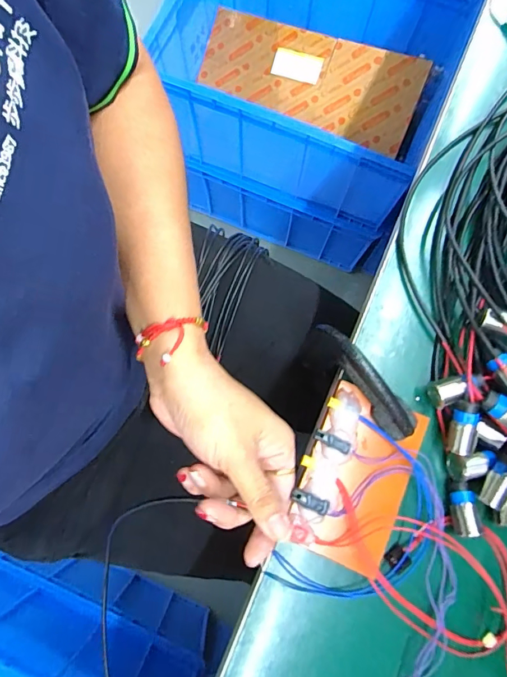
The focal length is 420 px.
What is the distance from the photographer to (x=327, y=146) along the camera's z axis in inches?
27.94

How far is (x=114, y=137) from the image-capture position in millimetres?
288

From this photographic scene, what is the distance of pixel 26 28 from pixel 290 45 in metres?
0.845

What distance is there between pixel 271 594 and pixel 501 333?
242 mm

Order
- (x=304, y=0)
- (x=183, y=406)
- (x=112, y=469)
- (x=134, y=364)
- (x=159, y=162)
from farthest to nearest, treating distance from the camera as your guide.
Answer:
1. (x=304, y=0)
2. (x=112, y=469)
3. (x=134, y=364)
4. (x=159, y=162)
5. (x=183, y=406)

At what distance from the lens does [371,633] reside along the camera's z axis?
11.19 inches

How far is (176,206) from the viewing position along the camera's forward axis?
0.986ft

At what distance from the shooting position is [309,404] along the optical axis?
0.430 meters

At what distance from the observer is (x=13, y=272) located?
18.2 cm

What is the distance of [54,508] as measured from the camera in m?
0.423

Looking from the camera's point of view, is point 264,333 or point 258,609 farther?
point 264,333

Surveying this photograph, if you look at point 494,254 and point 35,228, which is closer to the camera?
point 35,228

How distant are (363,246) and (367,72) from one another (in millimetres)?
341

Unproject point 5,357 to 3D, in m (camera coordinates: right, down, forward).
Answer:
(-0.114, 0.009, 0.193)

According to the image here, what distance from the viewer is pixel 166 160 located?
30.3 centimetres

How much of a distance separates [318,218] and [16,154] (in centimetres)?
80.4

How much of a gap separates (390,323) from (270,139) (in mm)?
551

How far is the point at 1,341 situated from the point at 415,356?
0.916 feet

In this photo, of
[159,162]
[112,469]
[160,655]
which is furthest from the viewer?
[160,655]

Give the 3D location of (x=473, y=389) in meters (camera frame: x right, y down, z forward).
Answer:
(0.155, 0.036, 0.296)

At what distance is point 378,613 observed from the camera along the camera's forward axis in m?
0.286

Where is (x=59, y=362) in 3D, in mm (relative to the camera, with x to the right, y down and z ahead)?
(-102, 13, 222)
